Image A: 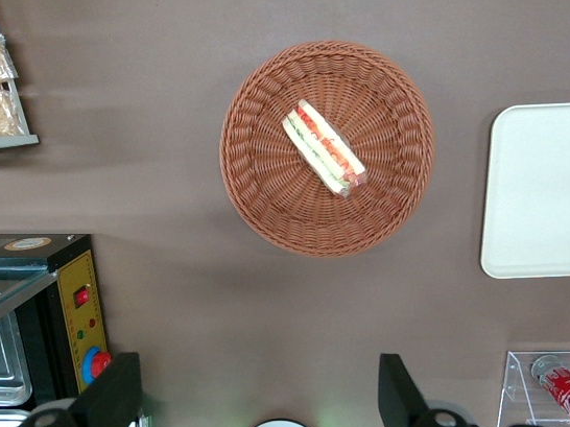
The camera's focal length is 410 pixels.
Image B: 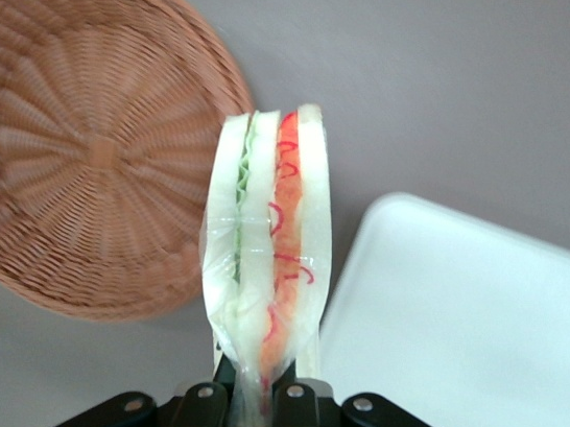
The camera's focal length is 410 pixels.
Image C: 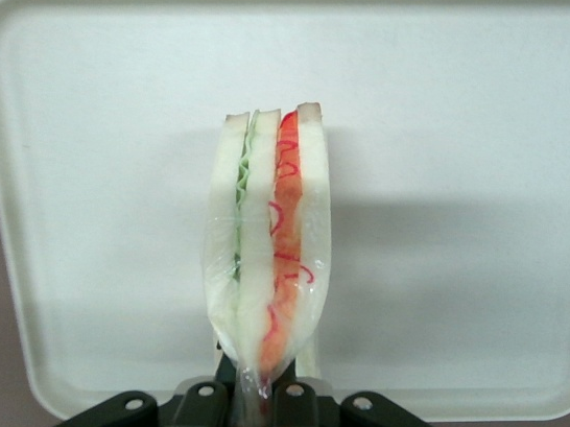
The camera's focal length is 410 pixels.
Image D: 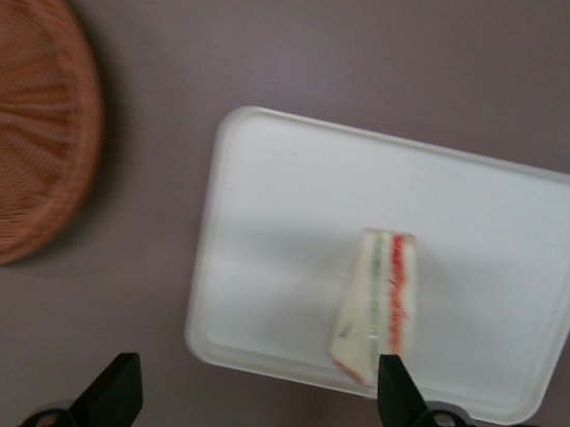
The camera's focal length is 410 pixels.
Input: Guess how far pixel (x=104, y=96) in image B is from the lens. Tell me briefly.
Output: 0.363 meters, roughly.
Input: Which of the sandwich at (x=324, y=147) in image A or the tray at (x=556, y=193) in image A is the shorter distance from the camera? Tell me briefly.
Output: The sandwich is the nearer one.
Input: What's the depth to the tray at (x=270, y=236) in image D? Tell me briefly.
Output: The camera is 0.403 meters from the tray at (x=270, y=236) in image D.
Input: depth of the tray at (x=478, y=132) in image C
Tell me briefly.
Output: Estimated at 0.239 meters.
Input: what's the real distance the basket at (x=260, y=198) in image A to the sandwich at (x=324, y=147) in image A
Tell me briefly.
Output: ~0.145 meters
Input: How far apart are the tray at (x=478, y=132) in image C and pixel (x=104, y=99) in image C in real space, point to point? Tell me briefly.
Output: Straight line: 0.220 meters.
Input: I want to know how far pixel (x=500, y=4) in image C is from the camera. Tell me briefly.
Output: The camera is 0.225 meters from pixel (x=500, y=4) in image C.
